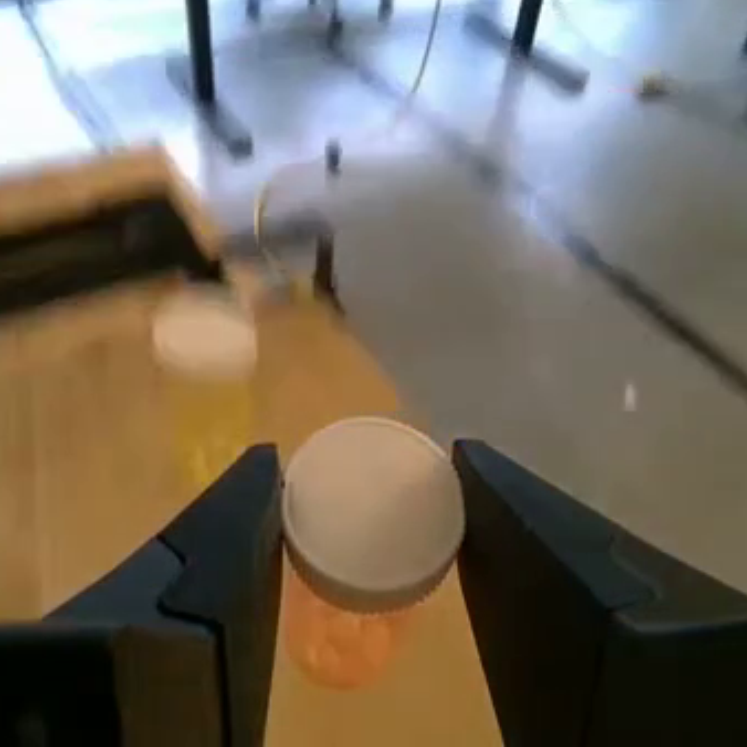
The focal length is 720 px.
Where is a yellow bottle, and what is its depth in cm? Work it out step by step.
Pixel: (206, 354)
Edges: (161, 391), (251, 384)
Span in the image = √((251 - 161)² + (391 - 384)²) = 90 px
Real span ≈ 2.5 cm
Distance from the camera = focal length × real span / span in the image = 720 × 2.5 / 90 = 20.0 cm
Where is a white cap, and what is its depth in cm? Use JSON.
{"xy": [361, 502], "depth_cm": 9.5}
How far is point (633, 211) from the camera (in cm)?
216.5
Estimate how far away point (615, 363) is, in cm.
170.4
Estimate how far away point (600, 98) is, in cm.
269.8
